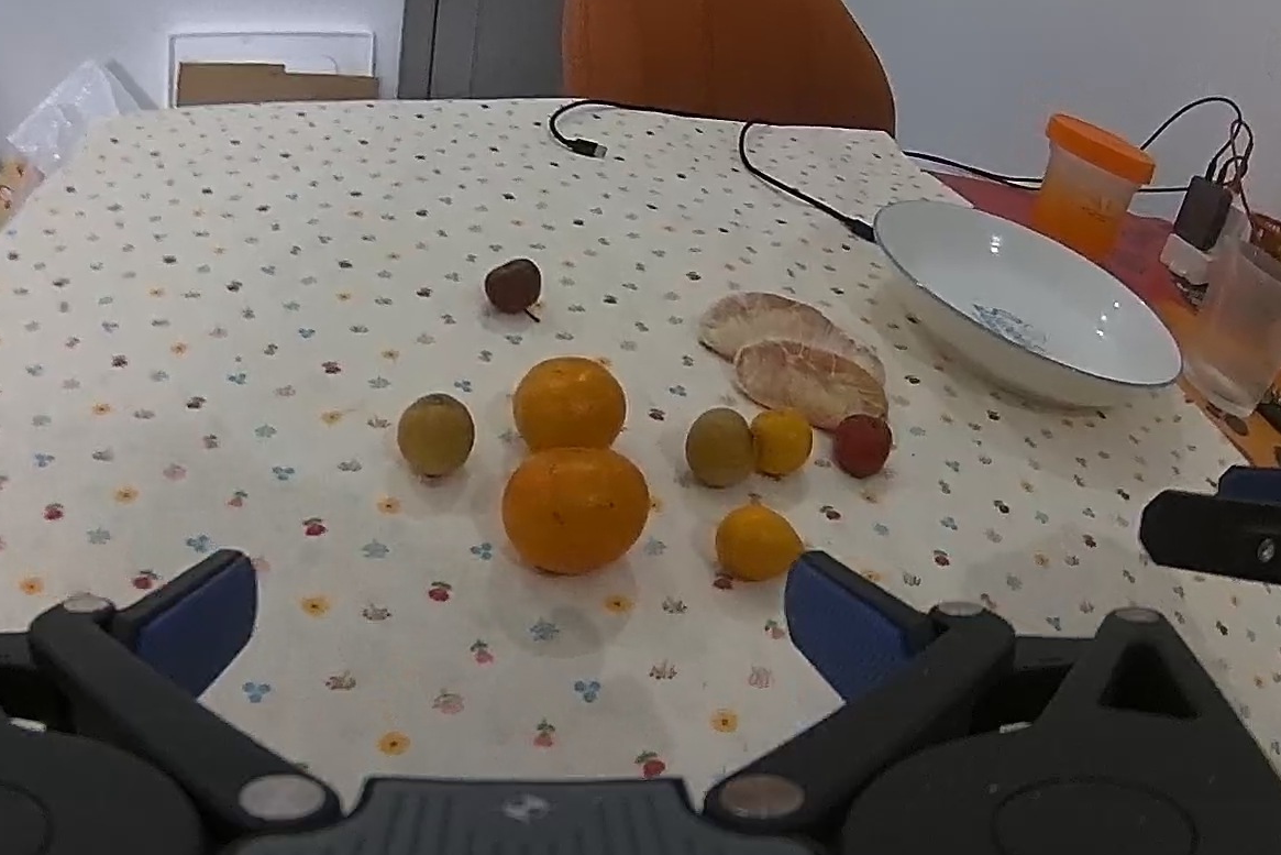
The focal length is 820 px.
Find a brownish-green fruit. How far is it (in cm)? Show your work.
Location: (437, 430)
Edges: (414, 401), (459, 468)
Apparent span = sqrt((459 - 414)**2 + (468 - 401)**2) = 81 px
True span ~ 2.6 cm
Distance from the camera = focal length * true span / apparent span = 820 * 2.6 / 81 = 26.3 cm
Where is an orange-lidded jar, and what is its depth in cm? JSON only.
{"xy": [1096, 167], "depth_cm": 50.7}
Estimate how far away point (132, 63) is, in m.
1.57
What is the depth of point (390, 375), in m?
0.32
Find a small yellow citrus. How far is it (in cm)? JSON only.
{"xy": [754, 540], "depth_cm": 23.9}
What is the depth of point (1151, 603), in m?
0.25
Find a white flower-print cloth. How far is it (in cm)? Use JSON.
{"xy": [187, 351], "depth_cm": 31.2}
